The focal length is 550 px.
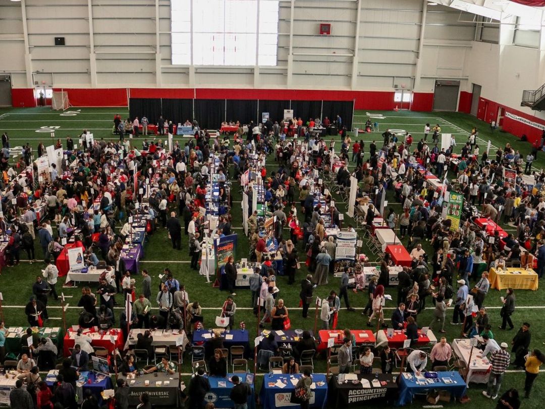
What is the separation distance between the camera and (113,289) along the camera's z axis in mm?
14861

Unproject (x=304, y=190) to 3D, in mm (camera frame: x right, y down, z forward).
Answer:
(1351, -590, 23548)

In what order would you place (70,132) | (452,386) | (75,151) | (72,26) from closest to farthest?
(452,386)
(75,151)
(70,132)
(72,26)

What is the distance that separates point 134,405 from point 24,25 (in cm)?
3978

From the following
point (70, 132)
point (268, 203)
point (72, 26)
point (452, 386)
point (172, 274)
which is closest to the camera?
point (452, 386)

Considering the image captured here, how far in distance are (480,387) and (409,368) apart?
1740 mm

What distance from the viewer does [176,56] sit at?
44636mm

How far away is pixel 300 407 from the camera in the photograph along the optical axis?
1188 cm

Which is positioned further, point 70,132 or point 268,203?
point 70,132

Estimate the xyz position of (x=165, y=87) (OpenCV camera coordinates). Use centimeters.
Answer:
(-880, -963, 4502)

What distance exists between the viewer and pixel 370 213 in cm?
2196

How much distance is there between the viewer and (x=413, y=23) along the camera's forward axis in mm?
45353

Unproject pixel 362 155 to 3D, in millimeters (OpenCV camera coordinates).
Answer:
(4735, -2571, 29400)

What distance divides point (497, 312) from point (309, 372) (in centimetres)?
765

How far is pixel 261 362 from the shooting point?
13435 millimetres

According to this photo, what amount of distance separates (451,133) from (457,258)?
77.4ft

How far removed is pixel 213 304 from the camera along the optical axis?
16.4 m

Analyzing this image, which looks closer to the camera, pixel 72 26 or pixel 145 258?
pixel 145 258

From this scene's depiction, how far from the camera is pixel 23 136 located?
35247 millimetres

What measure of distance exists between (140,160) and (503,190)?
685 inches

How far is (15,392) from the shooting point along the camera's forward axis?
1056 centimetres

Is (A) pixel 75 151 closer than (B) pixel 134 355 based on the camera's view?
No

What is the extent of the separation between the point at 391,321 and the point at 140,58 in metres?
35.9
